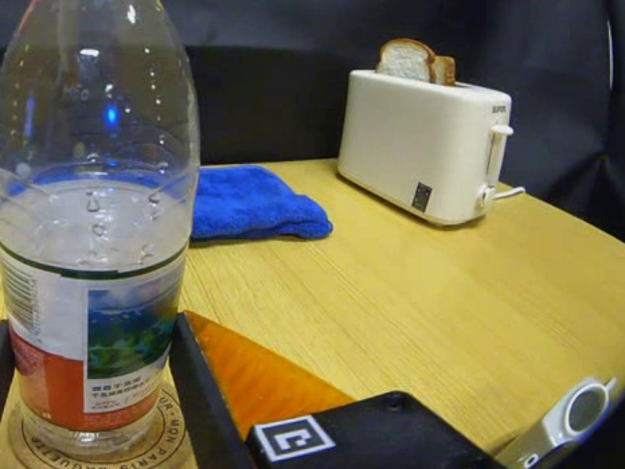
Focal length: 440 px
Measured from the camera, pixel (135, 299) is 10.1 cm away.
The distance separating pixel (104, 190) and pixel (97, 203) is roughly 0.4 cm.
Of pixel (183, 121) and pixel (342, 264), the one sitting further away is pixel (342, 264).
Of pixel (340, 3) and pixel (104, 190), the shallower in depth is pixel (104, 190).
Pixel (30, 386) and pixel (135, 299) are 5.8 cm apart.
